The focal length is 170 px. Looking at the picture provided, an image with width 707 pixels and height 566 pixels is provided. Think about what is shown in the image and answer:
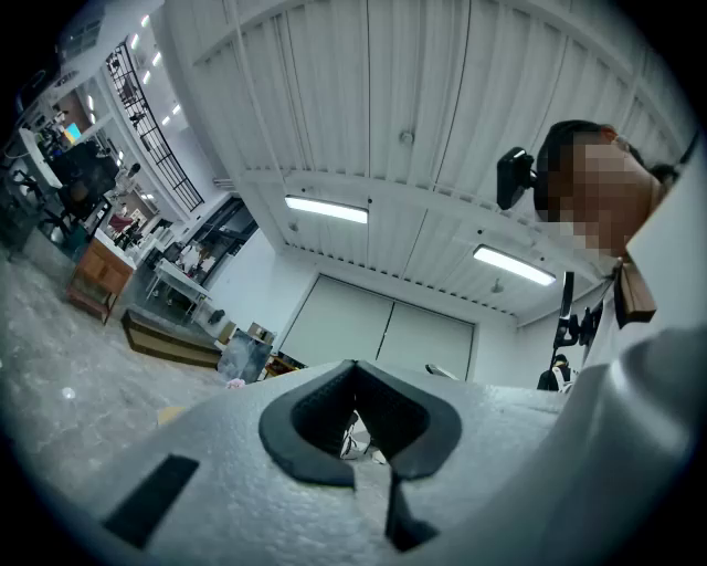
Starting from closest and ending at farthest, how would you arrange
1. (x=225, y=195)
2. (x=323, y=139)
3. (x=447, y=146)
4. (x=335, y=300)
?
(x=447, y=146) < (x=323, y=139) < (x=335, y=300) < (x=225, y=195)

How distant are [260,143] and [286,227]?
1.698 meters

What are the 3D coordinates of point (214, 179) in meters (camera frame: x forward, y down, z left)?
(5.430, -4.331, 6.102)

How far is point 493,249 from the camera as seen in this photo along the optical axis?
1.413 metres

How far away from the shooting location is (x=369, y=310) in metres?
3.282

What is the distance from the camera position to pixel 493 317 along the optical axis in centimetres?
274.2

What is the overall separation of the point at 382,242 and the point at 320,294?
1.745m

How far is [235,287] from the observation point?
133.85 inches

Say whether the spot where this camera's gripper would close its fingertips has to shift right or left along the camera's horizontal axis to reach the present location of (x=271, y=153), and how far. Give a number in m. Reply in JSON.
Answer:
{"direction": "left", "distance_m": 1.059}

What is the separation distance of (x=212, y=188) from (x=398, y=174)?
27.671 feet

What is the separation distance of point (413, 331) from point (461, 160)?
281.2 centimetres

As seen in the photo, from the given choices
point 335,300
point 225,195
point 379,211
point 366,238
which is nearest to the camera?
point 379,211

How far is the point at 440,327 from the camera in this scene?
303.0 cm

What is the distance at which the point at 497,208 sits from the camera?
1.344 m

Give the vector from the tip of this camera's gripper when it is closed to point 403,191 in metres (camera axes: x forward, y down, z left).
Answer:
(1.505, -0.968, -0.529)

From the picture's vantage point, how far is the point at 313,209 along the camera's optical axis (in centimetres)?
200.3

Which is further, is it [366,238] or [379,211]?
[366,238]

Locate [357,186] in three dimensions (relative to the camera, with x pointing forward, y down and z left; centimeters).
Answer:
(175.1, -104.0, -4.7)

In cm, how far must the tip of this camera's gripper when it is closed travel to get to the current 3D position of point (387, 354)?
311.4

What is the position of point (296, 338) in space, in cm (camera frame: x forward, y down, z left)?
(302.2, 118.8, 109.7)

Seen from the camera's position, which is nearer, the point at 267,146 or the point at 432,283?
the point at 267,146

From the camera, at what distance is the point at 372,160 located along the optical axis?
1.532 metres

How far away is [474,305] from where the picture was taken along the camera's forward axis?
289.7 cm

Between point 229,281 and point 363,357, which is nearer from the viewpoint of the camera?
point 363,357

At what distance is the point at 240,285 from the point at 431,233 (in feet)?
13.064

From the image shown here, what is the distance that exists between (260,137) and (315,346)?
3.437 m

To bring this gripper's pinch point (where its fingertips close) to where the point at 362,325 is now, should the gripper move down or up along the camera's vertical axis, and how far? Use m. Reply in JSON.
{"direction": "down", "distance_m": 0.873}
